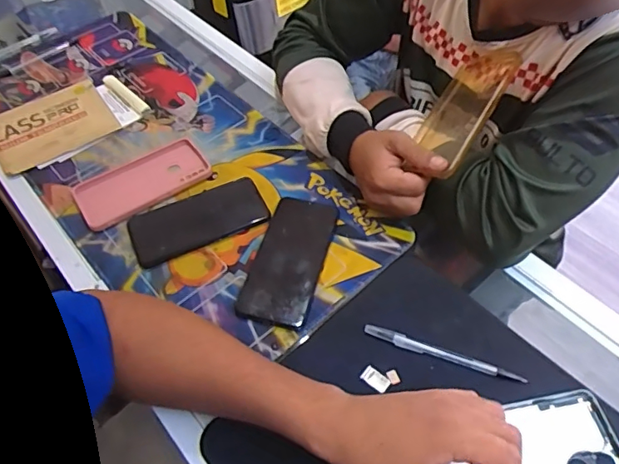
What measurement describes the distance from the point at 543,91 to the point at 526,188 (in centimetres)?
10.7

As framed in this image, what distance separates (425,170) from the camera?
1.717ft

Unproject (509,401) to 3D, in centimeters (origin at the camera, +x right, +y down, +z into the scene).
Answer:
(18.4, 15.6, 47.1)

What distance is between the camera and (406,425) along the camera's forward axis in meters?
0.365

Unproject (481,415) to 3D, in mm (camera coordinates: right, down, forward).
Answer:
(126, 134, 375)

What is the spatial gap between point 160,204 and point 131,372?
8.99 inches

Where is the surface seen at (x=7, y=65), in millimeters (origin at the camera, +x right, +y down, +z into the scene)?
(-444, -246, 744)

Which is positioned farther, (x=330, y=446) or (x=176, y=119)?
(x=176, y=119)

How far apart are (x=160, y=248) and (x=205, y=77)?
12.09 inches

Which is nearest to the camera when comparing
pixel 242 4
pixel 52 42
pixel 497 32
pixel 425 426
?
pixel 425 426

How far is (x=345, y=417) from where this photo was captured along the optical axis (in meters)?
0.383

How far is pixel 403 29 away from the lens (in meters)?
0.660

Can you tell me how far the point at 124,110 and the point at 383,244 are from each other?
40.5cm

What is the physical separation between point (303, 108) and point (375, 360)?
328 mm

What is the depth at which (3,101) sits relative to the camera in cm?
70.6

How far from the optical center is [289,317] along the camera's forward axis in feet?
1.702

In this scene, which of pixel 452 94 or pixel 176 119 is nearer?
pixel 452 94

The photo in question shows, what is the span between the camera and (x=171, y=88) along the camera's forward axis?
2.428 ft

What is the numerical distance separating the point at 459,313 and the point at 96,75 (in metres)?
0.607

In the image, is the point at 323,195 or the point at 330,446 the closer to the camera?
the point at 330,446

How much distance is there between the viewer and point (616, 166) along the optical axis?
489 millimetres

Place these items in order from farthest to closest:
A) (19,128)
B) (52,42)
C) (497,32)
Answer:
1. (52,42)
2. (19,128)
3. (497,32)

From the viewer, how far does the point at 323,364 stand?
1.625 ft
